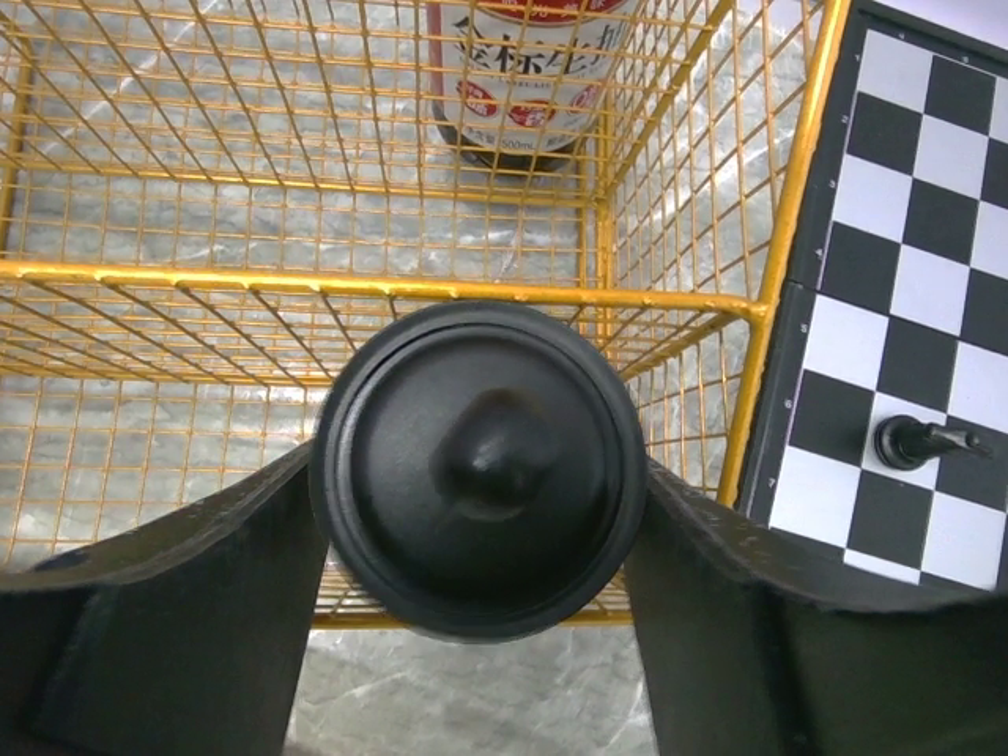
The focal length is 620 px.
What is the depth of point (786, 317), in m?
0.274
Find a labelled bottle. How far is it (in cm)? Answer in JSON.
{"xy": [528, 79], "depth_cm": 17.5}
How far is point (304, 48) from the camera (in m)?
0.285
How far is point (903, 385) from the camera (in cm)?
27.5
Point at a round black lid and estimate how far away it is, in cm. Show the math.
Pixel: (473, 396)
Endpoints: (360, 350), (600, 590)
Apparent size = √((600 − 360)² + (590 − 350)²) = 339 px
Real size ≈ 6.4 cm
Distance from the camera = focal length × real size ÷ apparent size = 620 × 6.4 ÷ 339 = 11.7 cm
